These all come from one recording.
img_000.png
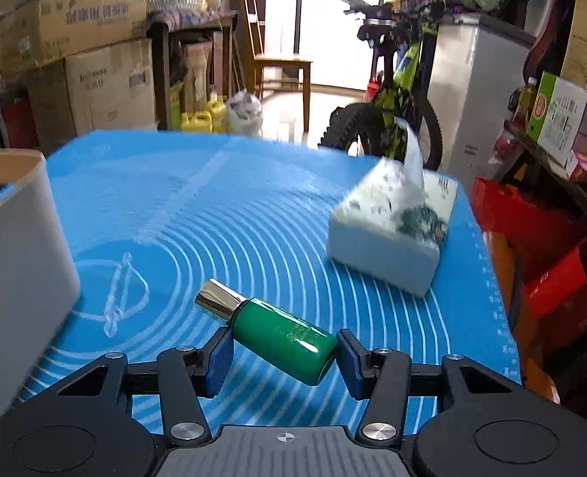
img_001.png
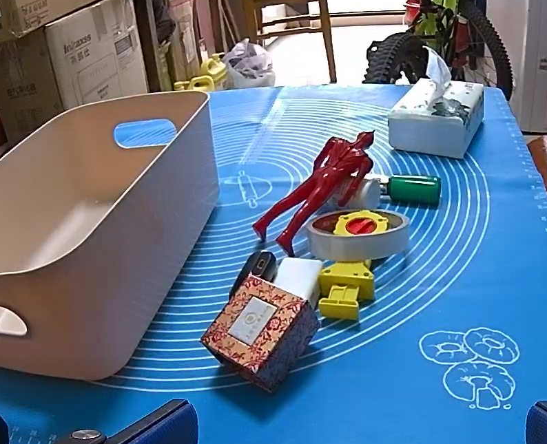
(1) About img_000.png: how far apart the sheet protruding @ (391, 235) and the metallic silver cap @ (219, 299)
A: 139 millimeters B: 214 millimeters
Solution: A: 139 millimeters
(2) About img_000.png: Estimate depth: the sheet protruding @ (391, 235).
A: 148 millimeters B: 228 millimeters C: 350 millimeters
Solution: B: 228 millimeters
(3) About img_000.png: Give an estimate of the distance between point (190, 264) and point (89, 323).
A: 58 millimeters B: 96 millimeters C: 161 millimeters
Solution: B: 96 millimeters
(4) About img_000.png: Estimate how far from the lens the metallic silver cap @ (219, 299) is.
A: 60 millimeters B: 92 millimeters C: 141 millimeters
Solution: C: 141 millimeters
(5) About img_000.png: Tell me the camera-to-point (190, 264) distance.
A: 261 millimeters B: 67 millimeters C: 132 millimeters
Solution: A: 261 millimeters
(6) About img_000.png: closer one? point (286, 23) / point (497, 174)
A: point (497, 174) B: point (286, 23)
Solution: A: point (497, 174)
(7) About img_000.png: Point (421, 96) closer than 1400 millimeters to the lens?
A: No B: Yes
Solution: B: Yes
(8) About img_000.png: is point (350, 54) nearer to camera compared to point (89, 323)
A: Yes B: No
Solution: B: No
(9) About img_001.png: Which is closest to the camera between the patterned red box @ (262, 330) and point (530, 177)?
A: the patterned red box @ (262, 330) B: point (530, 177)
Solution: A: the patterned red box @ (262, 330)
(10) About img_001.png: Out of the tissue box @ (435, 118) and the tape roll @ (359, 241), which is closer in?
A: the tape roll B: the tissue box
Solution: A: the tape roll
